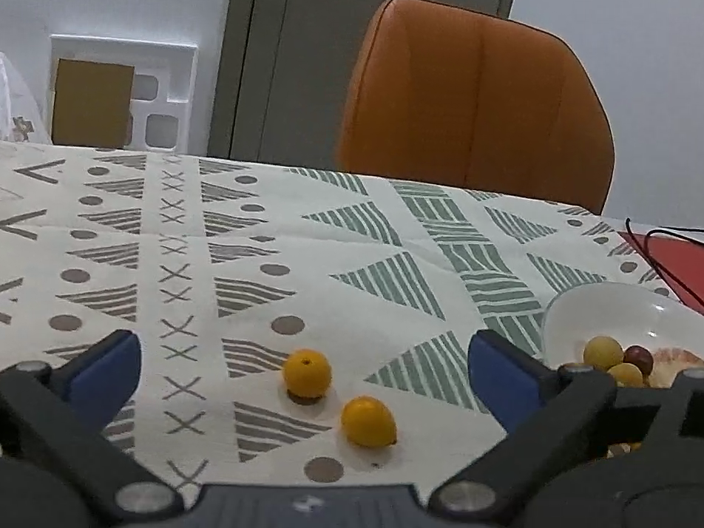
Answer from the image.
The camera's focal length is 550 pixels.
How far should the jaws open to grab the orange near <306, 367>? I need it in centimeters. 2.5 cm
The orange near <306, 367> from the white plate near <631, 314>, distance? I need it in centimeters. 24.8 cm
